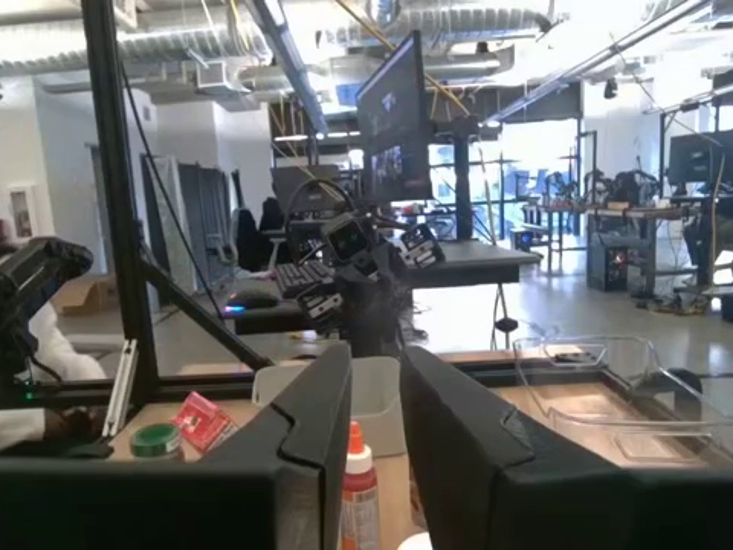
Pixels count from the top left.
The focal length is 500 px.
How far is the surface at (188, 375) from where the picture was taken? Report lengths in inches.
The surface at (188, 375) sits about 33 in away.

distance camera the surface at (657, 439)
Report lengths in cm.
The depth is 45 cm.

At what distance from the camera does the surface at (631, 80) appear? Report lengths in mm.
4835 mm.

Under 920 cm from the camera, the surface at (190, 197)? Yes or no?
yes

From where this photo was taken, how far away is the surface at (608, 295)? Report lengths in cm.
I'd say 470 cm.

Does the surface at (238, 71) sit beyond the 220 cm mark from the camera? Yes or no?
yes

